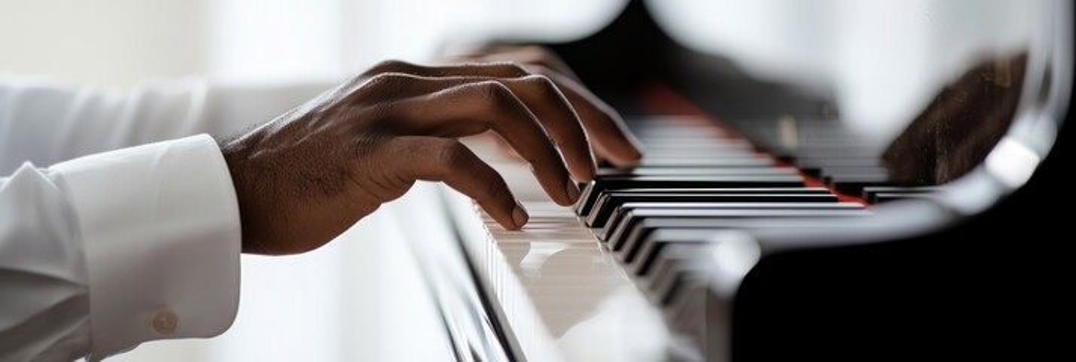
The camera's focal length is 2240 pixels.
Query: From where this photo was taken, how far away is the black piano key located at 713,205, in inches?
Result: It's about 29.5 inches away.
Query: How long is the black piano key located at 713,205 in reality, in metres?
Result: I'd put the black piano key located at 713,205 at 0.090 metres.
